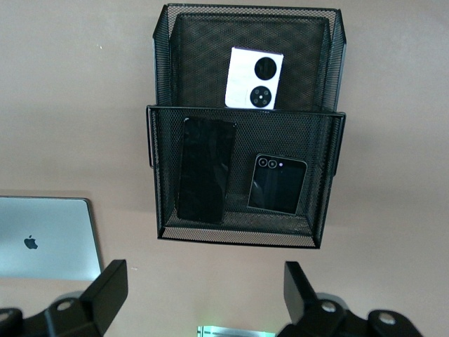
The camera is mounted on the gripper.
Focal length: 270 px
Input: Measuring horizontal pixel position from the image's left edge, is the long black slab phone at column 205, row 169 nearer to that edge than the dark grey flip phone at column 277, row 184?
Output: yes
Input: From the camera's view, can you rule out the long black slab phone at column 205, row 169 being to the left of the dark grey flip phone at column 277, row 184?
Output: no
